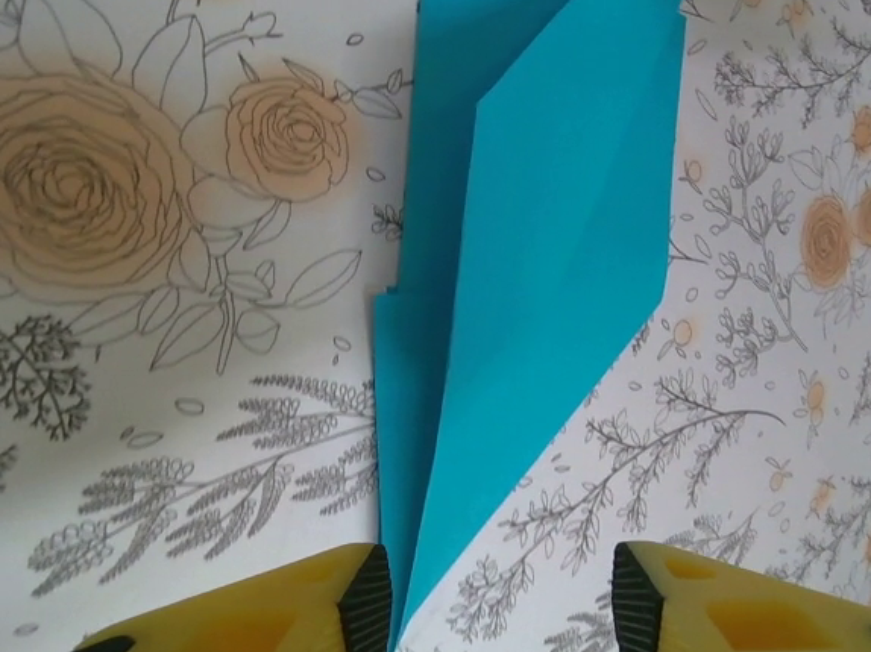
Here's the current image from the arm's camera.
Q: how much the gripper must go left-right, up-down and front-back for touching the paper at pixel (531, 260)?
A: 0.008 m right / 0.026 m up / 0.079 m forward
